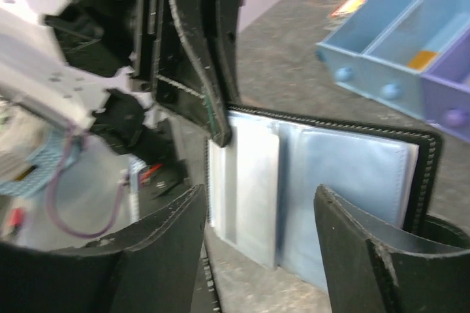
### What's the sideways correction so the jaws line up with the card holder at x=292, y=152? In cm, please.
right 1.7 centimeters

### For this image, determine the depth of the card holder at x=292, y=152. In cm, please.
15.3 centimeters

